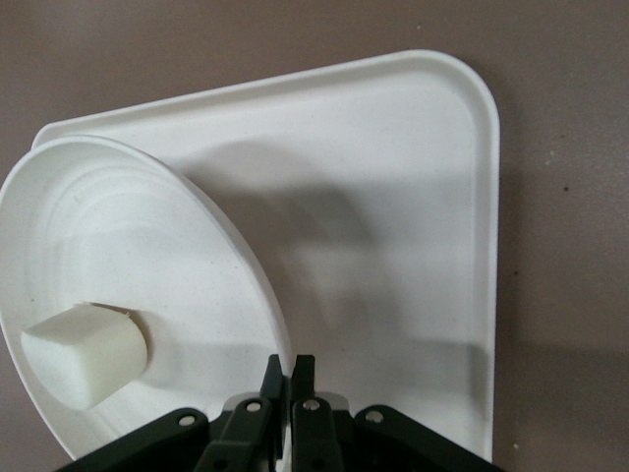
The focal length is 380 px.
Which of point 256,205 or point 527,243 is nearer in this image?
point 527,243

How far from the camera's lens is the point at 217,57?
0.677 feet

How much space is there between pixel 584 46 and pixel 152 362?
0.234 m

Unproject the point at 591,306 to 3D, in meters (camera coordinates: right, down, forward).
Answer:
(0.103, 0.026, 0.141)

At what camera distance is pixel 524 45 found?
142mm

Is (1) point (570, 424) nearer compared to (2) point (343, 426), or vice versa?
(2) point (343, 426)

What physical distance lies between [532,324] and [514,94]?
0.091 meters

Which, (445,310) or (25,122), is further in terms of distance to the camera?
(25,122)

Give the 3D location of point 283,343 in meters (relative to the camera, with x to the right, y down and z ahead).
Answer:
(-0.012, 0.040, 0.142)

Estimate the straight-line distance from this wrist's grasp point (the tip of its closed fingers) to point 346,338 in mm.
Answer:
35

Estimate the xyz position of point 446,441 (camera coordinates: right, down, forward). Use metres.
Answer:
(0.034, 0.053, 0.098)

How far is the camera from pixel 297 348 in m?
0.199

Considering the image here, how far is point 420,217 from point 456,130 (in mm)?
38

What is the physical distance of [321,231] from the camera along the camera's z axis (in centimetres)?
18.5

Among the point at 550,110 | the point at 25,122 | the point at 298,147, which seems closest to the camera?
the point at 550,110

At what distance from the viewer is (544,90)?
5.54 inches

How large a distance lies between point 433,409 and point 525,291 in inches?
2.61

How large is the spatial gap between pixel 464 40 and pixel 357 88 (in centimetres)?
4.7

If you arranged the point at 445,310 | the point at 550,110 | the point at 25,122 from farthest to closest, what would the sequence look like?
the point at 25,122
the point at 445,310
the point at 550,110

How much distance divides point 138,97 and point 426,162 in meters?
0.185

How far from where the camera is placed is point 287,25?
0.185 m

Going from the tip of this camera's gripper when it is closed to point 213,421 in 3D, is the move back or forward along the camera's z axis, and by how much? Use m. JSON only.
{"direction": "back", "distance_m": 0.046}

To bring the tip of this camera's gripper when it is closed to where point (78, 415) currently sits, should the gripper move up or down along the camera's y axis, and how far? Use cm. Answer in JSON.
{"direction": "down", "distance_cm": 4.0}

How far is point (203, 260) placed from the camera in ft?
0.560

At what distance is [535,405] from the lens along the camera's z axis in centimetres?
15.3

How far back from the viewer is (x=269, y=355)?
0.158 m

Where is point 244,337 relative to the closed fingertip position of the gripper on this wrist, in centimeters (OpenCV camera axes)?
(-2.2, -1.5, 0.7)
